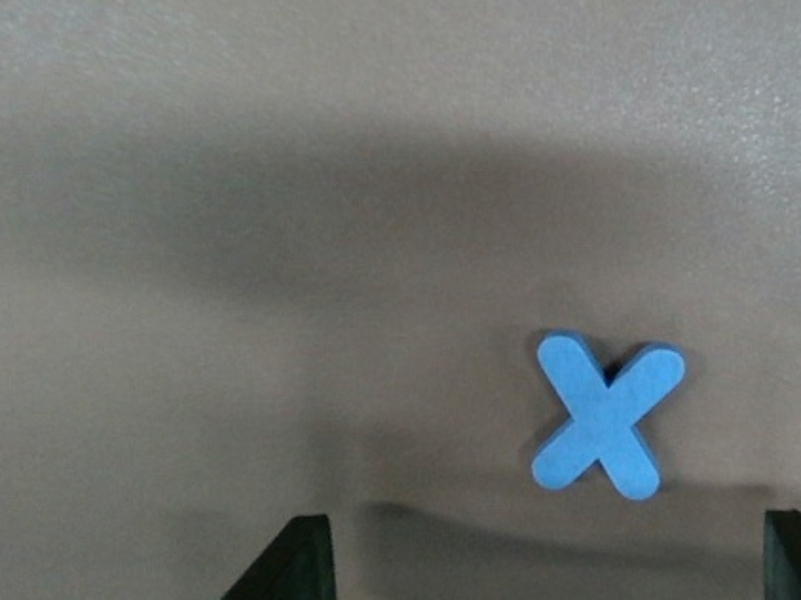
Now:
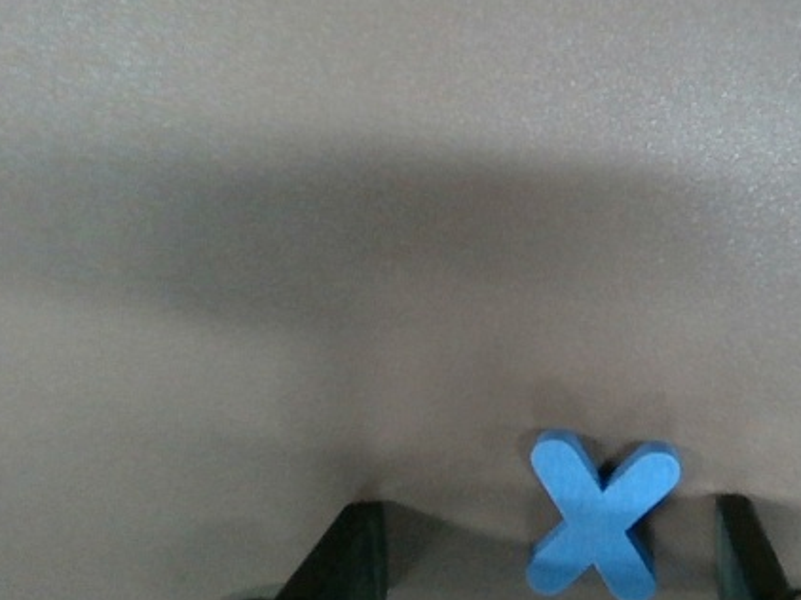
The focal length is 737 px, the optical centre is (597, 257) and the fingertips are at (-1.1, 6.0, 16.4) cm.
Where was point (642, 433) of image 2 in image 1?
[648, 335]
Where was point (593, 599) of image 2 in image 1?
[597, 495]
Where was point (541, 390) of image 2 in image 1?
[548, 292]
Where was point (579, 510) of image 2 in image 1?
[585, 404]
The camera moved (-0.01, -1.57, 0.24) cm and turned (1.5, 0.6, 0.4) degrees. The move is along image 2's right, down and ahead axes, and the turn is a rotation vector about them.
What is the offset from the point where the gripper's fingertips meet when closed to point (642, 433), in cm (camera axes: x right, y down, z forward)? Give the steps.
Match in image 1: (648, 335)
Lens distortion: small
With the camera's turn undone = (648, 335) rotated by (-1.5, -0.6, -0.4) degrees = (641, 354)
Disparity in y = 354 - 433 = -79 px
Pixels from centre = 354 - 257 = 97 px
Depth = (focal length * move down - pixels from centre * move ahead) / disparity = (737 * (-1.57) - 97 * 0.24) / (-79) = (-1157.09 - 23.28) / (-79) = -1180.37 / (-79) = 14.9 cm
Right of the camera = (x - centre x) * depth / focal length = (642 - 597) * 14.9 / 737 = 0.9 cm
Down from the camera = (y - centre y) * depth / focal length = (433 - 257) * 14.9 / 737 = 3.6 cm
Offset = (right, down, depth) - fingertips = (0.9, 3.6, 14.9) - (-1.1, 6.0, 16.4) = (2.0, -2.4, -1.5) cm
Would the fingertips close on that exact spot? no
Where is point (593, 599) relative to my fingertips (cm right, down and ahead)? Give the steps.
Match in image 1: (597, 495)
Lens distortion: small
With the camera's turn undone = (597, 495) rotated by (-1.5, -0.6, -0.4) degrees = (591, 517)
Disparity in y = 517 - 599 = -82 px
Pixels from centre = 517 - 257 = 260 px
Depth = (focal length * move down - pixels from centre * move ahead) / disparity = (737 * (-1.57) - 260 * 0.24) / (-82) = (-1157.09 - 62.4) / (-82) = -1219.49 / (-82) = 14.9 cm
Right of the camera = (x - centre x) * depth / focal length = (593 - 597) * 14.9 / 737 = -0.1 cm
Down from the camera = (y - centre y) * depth / focal length = (599 - 257) * 14.9 / 737 = 6.9 cm
Offset = (right, down, depth) - fingertips = (-0.1, 6.9, 14.9) - (-1.1, 6.0, 16.4) = (1.0, 0.9, -1.5) cm
Would the fingertips close on that exact spot? yes
